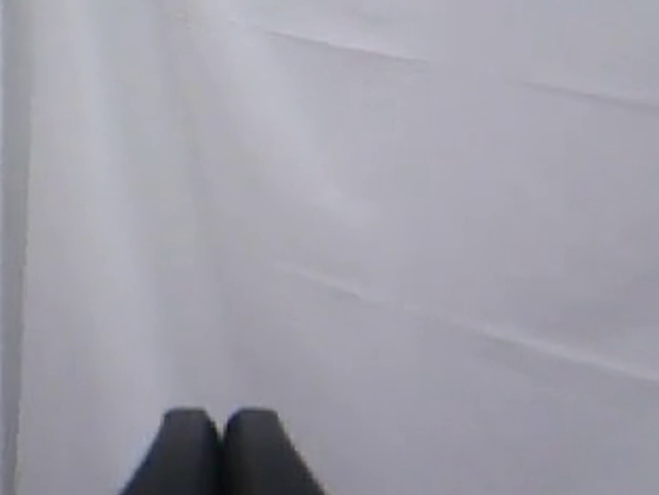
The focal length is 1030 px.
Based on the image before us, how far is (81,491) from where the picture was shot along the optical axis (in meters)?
1.32

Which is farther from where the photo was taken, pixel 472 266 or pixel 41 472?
pixel 41 472

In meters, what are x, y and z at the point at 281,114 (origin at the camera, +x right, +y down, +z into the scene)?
(-0.051, -0.141, 1.099)

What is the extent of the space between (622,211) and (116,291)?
0.56 meters

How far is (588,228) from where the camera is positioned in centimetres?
102.8

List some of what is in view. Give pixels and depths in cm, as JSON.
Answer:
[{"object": "white curtain", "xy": [405, 140], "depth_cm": 106.4}]

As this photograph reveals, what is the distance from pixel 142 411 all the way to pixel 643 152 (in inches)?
24.70

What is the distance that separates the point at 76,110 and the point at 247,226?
0.25m

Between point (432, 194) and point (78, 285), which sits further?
point (78, 285)

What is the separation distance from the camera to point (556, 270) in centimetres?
104.3

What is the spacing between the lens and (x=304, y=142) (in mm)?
1098

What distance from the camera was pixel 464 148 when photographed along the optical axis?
1049mm

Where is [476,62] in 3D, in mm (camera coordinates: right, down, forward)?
(141, -180, 1032)

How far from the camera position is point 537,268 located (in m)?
1.05

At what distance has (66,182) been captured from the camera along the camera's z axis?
1.20m

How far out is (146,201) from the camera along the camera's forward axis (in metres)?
1.17

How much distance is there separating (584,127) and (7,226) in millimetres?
685
